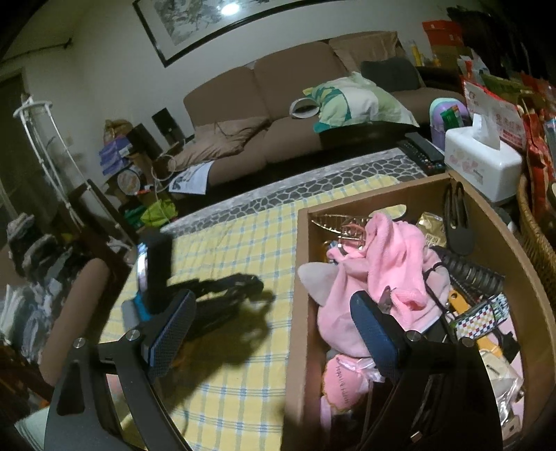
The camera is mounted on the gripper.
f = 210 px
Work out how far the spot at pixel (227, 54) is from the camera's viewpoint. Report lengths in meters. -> Close to 1.209m.
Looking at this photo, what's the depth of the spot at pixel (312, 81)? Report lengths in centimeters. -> The depth is 118.7cm.
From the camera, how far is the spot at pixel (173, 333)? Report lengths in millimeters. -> 80mm or so.
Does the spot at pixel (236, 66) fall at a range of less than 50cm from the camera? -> No.
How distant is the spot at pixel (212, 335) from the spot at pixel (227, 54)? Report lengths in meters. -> That's roughly 1.794m.
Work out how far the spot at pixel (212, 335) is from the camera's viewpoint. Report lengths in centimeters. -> About 29.2cm from the camera.
